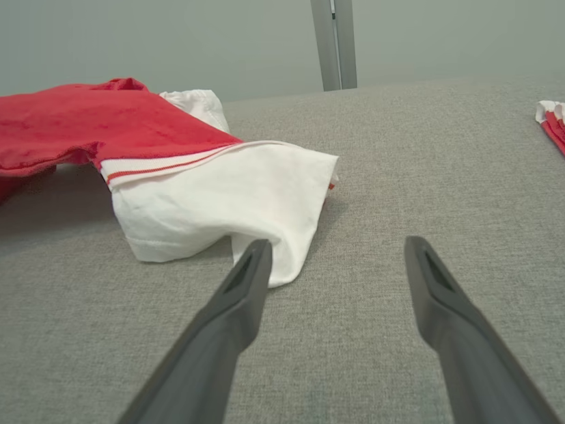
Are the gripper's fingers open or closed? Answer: They are open, with a clear gap between them.
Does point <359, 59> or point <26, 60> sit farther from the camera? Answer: point <26, 60>
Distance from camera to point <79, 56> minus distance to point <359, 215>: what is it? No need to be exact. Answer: about 0.55m
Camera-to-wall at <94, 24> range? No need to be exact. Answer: about 0.72m
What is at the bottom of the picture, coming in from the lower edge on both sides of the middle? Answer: They are the two dark gray fingers of a gripper.
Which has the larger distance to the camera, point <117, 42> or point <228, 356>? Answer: point <117, 42>
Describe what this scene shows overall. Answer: A gripper with two dark gray fingers is held over a gray, fabric-like surface. Red and white cloth lies on the left, and a small bit of similar cloth shows at the right edge. A plain, pale gray-green wall or panel stands behind, with a gray vertical strip near the middle.
